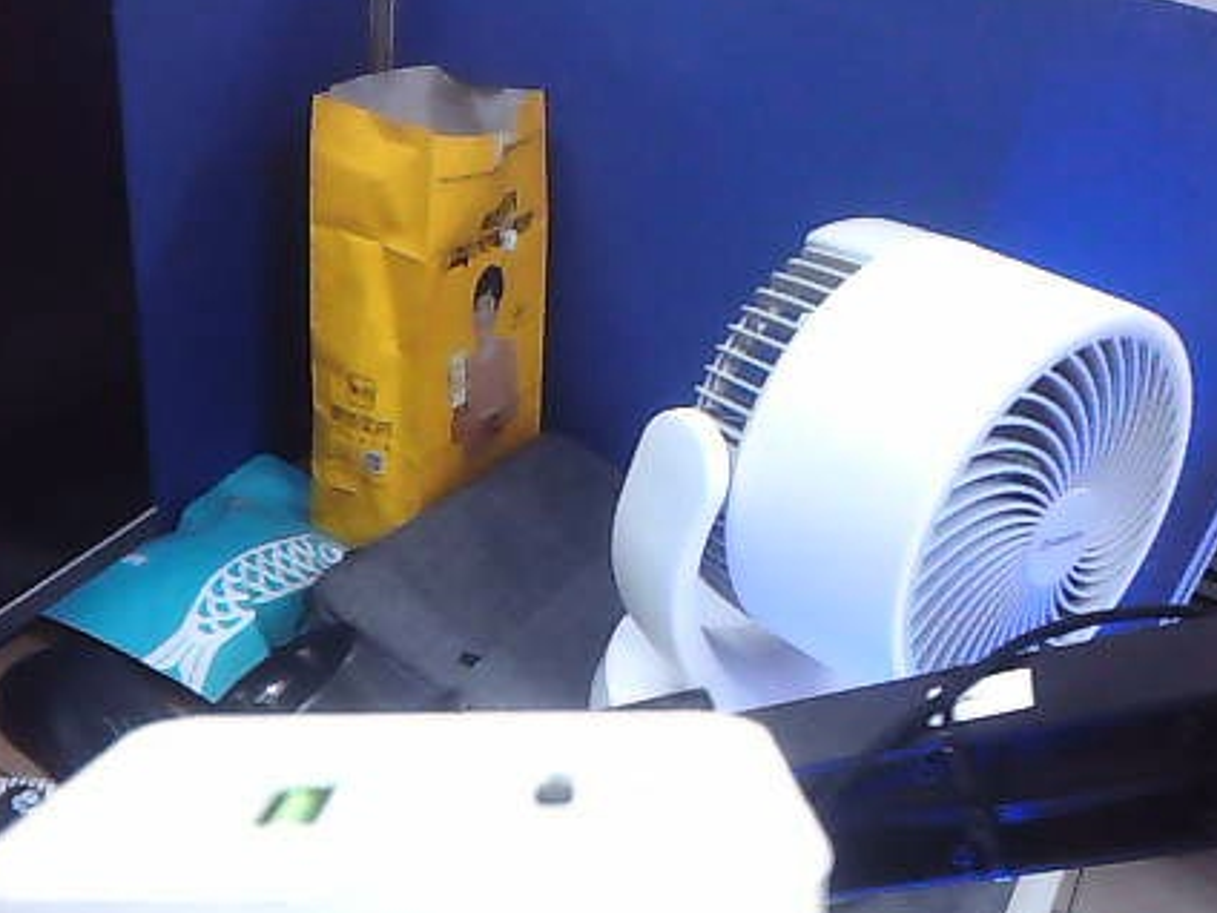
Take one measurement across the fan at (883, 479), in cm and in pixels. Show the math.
Actual size ≈ 24.4 cm
Edge pixels: (638, 450), (1162, 513)
Apparent size = √((1162 - 638)² + (513 - 450)²) = 528 px
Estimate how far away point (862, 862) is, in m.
0.361
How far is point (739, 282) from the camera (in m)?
0.830
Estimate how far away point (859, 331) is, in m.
0.528
